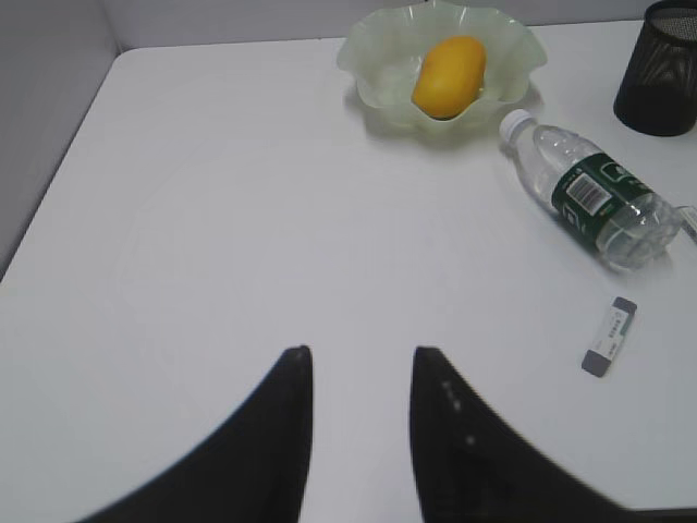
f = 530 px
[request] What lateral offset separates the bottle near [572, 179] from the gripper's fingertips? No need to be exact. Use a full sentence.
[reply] For the fingers to line up with the bottle near [572, 179], the hand should shift 174mm right.
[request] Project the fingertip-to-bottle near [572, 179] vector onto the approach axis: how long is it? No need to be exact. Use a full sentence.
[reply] Projected onto the approach axis, the distance from the fingertips to the bottle near [572, 179] comes to 322mm.
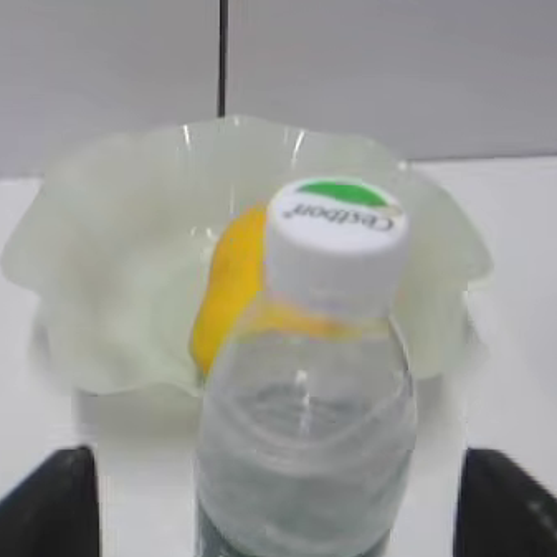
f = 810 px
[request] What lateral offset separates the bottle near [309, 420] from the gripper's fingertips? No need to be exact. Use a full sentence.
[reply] For the fingers to line up with the bottle near [309, 420], the hand should shift 10mm right.
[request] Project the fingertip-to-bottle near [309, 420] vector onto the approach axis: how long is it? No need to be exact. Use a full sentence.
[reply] Projected onto the approach axis, the distance from the fingertips to the bottle near [309, 420] comes to 72mm.
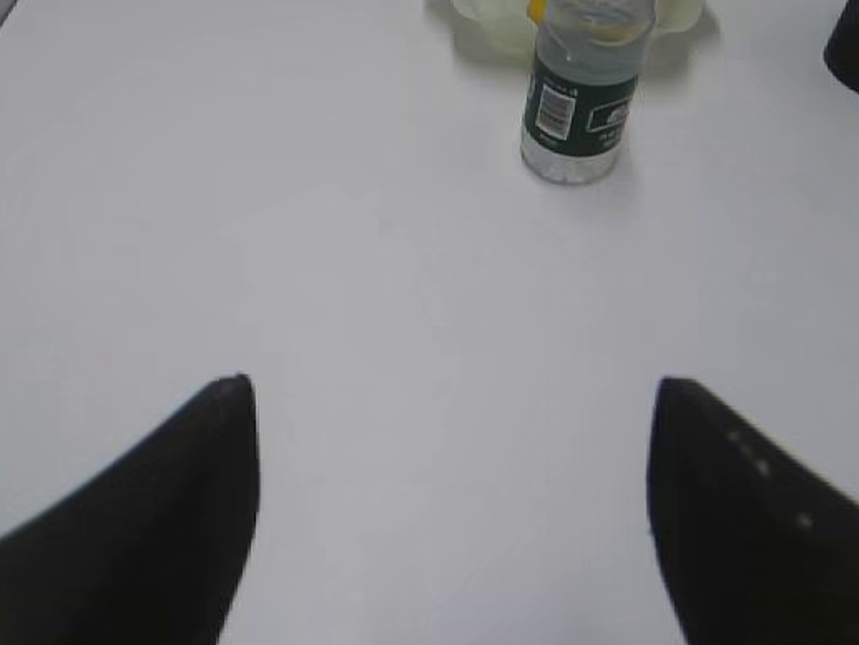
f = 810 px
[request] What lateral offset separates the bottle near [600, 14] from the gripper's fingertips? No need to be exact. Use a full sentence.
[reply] For the fingers to line up with the bottle near [600, 14], the hand should shift 78mm right.
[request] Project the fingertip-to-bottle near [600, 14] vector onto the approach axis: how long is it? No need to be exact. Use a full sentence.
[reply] Projected onto the approach axis, the distance from the fingertips to the bottle near [600, 14] comes to 312mm.
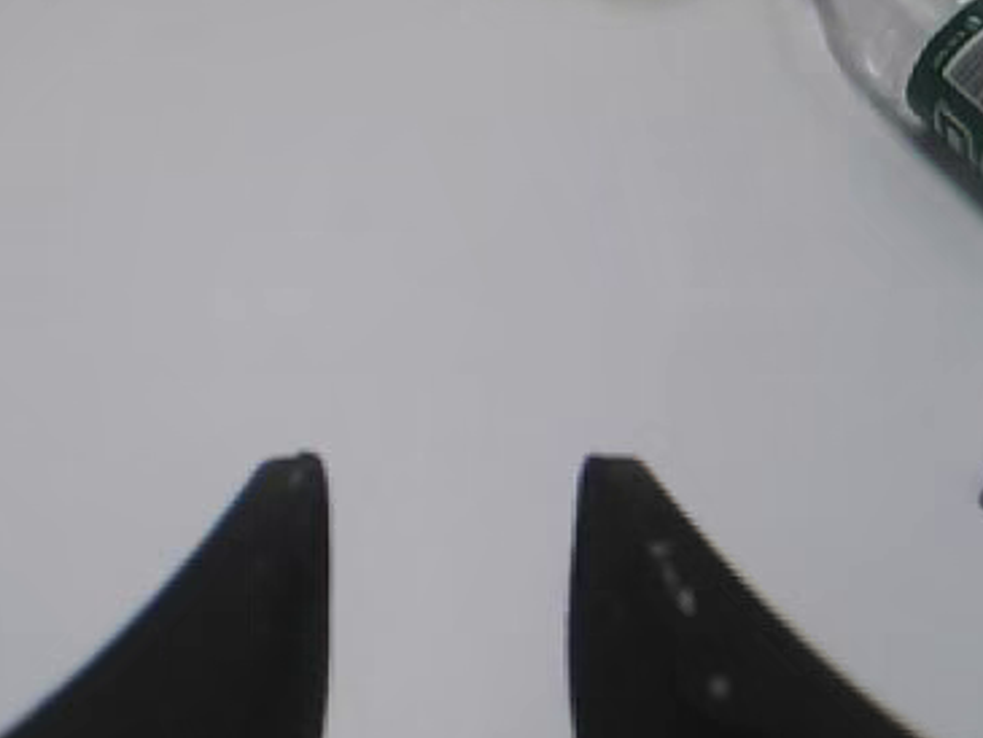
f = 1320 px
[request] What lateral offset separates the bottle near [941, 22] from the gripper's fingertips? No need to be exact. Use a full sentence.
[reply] For the fingers to line up with the bottle near [941, 22], the hand should shift 169mm right.
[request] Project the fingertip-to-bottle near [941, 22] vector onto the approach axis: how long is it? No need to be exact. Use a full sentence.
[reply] Projected onto the approach axis, the distance from the fingertips to the bottle near [941, 22] comes to 335mm.
